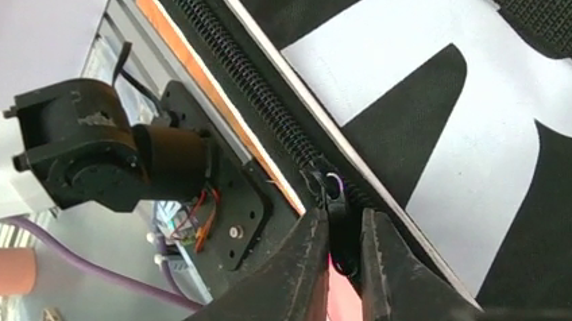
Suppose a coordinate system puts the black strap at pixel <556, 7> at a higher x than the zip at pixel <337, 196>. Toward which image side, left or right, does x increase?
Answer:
right
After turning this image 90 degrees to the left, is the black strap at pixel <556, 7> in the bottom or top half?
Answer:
top
